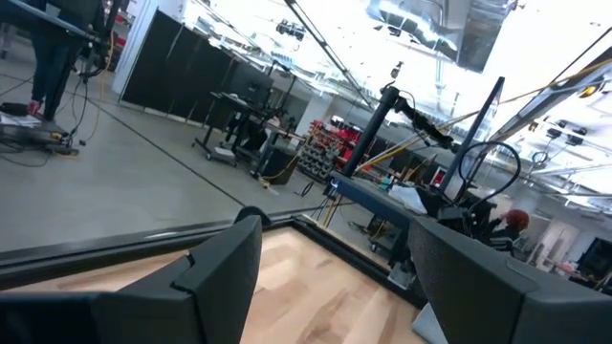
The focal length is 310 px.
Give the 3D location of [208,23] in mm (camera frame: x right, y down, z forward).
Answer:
(-1608, -2455, 4965)

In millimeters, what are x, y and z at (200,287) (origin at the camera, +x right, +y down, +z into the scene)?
(-21, 22, 60)

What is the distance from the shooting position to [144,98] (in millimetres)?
4270

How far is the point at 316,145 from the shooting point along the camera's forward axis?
15.006 feet

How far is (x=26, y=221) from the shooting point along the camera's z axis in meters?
1.538

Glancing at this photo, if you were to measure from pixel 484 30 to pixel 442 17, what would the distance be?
0.496m

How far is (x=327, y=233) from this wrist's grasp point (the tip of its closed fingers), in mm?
756

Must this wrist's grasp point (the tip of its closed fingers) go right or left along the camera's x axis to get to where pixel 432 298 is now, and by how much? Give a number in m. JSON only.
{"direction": "right", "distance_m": 0.026}

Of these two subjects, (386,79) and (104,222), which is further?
(386,79)

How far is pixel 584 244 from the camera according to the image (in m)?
3.638

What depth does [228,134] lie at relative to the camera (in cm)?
448.7

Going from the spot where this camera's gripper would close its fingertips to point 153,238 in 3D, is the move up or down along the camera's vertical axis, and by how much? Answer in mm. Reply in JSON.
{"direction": "down", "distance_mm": 66}

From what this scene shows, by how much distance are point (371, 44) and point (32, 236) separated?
177.73 inches

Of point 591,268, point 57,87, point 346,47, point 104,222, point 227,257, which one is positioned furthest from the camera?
point 346,47

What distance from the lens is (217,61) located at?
187.32 inches

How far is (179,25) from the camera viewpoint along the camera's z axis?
4.170 meters

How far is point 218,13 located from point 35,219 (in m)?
4.552

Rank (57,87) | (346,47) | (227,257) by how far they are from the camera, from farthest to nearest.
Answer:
1. (346,47)
2. (57,87)
3. (227,257)

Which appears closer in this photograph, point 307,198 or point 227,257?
point 227,257

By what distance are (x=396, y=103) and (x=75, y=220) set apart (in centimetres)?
178.8

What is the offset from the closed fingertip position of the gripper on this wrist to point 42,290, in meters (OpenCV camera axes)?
(-0.255, 0.087, 0.172)

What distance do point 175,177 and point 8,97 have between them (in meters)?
1.463

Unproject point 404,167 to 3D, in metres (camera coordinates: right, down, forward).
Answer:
(1.267, -0.100, 4.065)

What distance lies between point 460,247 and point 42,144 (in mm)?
3030

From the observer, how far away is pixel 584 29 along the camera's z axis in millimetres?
2962

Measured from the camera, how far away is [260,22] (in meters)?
5.189

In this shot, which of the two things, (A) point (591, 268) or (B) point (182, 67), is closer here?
(A) point (591, 268)
